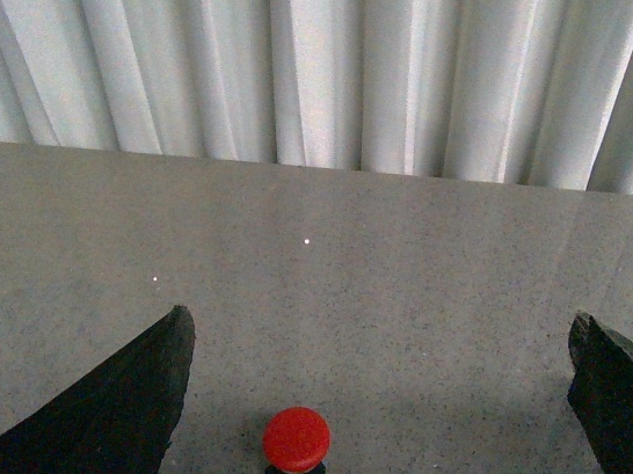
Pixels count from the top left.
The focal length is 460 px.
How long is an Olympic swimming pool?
An Olympic swimming pool is 50 metres long.
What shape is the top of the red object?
The top of the red object is round.
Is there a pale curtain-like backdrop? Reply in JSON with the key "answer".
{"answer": "yes"}
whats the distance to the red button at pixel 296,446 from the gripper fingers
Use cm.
18.4 centimeters
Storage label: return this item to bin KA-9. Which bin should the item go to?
Bin KA-9
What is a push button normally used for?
Switching or triggering something
